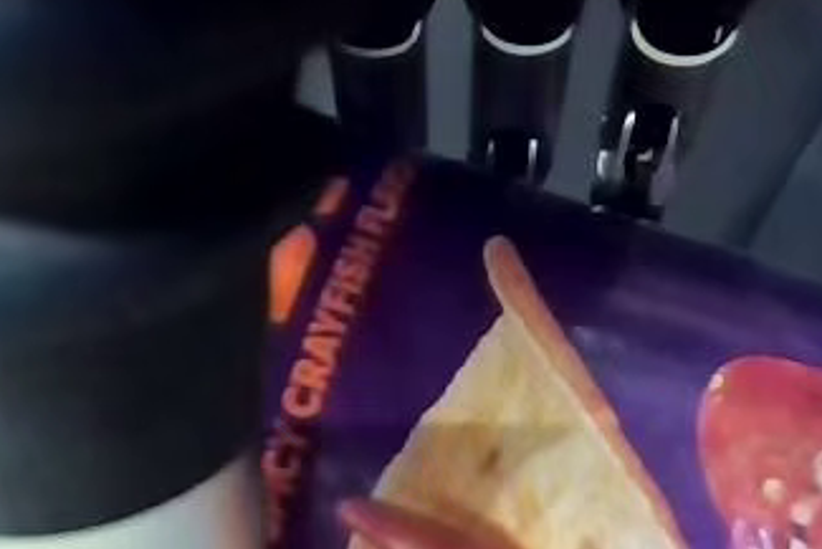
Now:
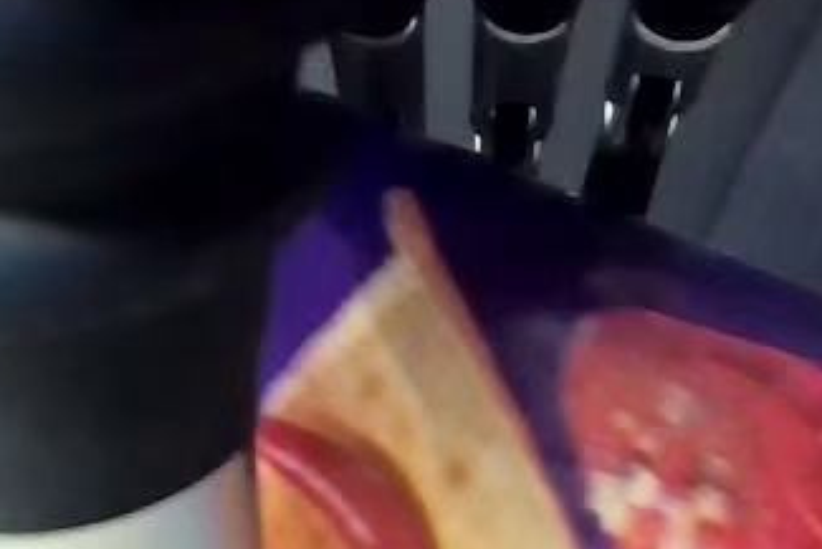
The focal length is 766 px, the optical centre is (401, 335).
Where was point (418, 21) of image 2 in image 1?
on the gripper
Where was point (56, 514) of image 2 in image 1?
on the gripper
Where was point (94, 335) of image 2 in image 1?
on the gripper
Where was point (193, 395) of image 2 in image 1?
on the gripper
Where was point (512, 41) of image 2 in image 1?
on the gripper
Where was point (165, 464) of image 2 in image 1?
on the gripper
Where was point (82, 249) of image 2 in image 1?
on the gripper
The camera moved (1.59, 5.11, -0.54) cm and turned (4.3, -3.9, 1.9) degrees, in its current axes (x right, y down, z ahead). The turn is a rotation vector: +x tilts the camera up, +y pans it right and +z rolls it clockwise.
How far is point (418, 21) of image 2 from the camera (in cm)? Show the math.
Match in image 1: it moves with the camera, so can't triangulate
Depth by eye ≈ 11.9 cm
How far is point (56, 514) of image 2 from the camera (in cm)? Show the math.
Match in image 1: it moves with the camera, so can't triangulate
Depth by eye ≈ 6.3 cm
